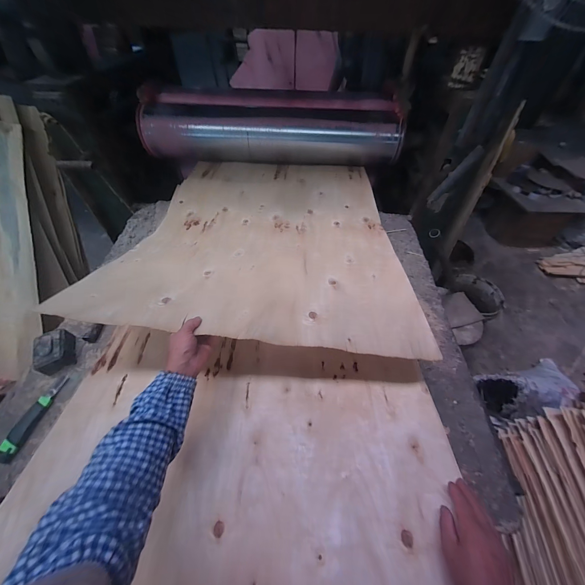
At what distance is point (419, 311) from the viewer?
1.954 feet

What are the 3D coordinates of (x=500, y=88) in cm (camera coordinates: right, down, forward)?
(63.4, -62.2, 77.6)

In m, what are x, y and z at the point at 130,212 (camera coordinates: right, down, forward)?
(-0.738, -0.366, 1.159)

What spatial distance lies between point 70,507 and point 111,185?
1.170 m

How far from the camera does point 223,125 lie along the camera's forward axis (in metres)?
1.074

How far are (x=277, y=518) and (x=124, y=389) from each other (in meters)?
0.434

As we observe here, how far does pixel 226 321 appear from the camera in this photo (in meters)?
0.534

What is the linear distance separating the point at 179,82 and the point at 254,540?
84.60 inches

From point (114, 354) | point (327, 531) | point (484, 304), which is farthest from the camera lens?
point (484, 304)

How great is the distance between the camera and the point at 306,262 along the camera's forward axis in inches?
29.15

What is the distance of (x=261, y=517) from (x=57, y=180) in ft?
5.258

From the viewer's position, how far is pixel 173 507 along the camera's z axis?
449 mm

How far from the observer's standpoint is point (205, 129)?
1072 millimetres

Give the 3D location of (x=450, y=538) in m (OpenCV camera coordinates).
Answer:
(0.232, 0.359, 0.373)

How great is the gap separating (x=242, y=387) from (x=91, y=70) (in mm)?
1260

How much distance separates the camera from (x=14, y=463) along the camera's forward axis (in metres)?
0.572

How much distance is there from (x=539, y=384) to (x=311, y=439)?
120.5cm

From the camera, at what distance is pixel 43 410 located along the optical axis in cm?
63.1

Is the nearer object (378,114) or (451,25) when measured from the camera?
(451,25)

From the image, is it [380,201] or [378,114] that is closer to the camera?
[378,114]

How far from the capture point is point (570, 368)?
5.132ft

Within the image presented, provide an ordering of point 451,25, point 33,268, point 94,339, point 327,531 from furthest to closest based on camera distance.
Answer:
point 33,268 → point 451,25 → point 94,339 → point 327,531

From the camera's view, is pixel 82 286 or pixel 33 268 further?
pixel 33 268
